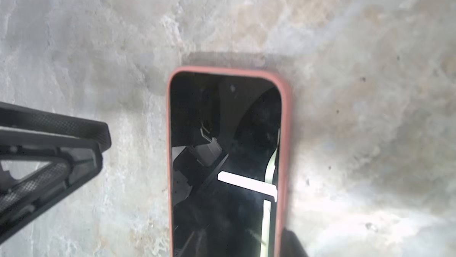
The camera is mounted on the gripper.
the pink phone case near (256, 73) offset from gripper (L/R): 0.008 m to the right
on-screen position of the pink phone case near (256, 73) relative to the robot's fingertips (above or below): above
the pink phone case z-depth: 0.126 m
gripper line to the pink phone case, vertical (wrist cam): 0.041 m up
